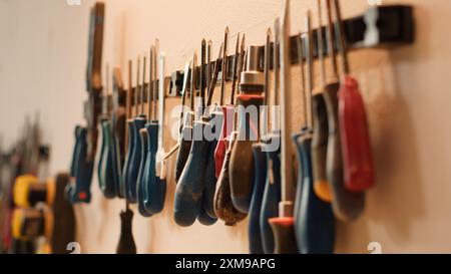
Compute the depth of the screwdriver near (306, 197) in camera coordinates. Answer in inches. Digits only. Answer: 23.5
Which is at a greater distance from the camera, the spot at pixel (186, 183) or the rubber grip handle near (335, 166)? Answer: spot at pixel (186, 183)
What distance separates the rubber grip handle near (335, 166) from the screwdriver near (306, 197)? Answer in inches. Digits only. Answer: 2.0
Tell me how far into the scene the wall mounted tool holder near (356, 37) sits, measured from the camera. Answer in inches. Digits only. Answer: 23.7
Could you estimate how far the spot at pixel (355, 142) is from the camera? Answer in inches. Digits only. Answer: 21.9
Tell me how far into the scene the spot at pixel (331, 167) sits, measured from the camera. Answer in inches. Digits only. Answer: 22.1
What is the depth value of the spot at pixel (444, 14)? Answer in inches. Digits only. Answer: 22.4
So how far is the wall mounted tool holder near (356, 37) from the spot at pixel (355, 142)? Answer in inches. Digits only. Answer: 4.0
